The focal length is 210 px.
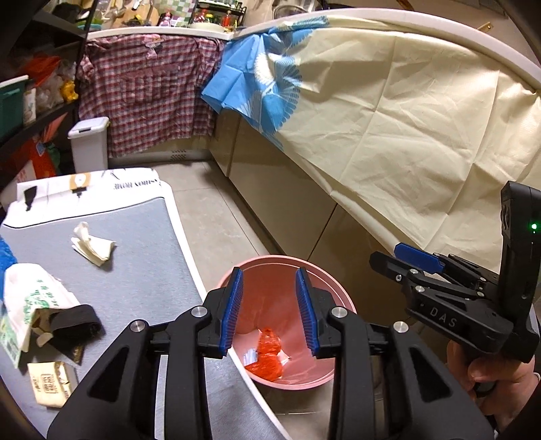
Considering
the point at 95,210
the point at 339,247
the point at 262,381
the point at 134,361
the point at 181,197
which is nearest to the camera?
the point at 134,361

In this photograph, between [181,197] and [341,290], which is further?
[181,197]

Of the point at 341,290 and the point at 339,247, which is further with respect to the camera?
the point at 339,247

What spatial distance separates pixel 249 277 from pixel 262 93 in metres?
0.497

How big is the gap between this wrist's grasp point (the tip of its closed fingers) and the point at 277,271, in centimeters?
28.7

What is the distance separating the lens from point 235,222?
89.4 cm

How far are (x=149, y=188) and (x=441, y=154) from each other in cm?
53.3

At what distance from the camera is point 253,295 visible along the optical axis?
0.421 metres

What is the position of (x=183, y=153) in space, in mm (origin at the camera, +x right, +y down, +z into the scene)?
(-541, -413, 1165)

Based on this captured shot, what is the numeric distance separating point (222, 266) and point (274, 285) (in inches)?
12.57

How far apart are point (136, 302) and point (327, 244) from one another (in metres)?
0.431

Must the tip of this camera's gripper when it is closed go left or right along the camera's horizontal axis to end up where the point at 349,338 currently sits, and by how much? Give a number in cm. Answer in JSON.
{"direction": "right", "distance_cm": 2.7}

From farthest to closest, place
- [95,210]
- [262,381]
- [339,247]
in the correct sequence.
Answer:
[339,247]
[95,210]
[262,381]

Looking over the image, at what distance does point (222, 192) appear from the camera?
1.049m

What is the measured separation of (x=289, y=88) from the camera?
43.6 centimetres

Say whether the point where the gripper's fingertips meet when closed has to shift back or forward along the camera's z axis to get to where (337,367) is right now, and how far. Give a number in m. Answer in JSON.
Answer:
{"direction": "back", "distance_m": 0.077}

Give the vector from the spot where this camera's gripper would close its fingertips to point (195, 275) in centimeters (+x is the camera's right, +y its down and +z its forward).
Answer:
(-10.7, 4.4, 14.6)

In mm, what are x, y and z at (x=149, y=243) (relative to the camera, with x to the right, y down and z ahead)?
(-189, 36, 282)

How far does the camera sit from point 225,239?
0.797 metres

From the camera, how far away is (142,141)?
921 mm

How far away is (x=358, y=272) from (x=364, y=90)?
379 millimetres

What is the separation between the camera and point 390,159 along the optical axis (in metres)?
0.286

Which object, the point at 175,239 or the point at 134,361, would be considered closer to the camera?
the point at 134,361

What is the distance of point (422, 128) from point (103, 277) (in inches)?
20.43

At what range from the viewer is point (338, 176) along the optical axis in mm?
371

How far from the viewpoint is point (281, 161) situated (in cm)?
61.4

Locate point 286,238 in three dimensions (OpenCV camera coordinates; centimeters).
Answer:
(5.0, 5.7, 65.3)
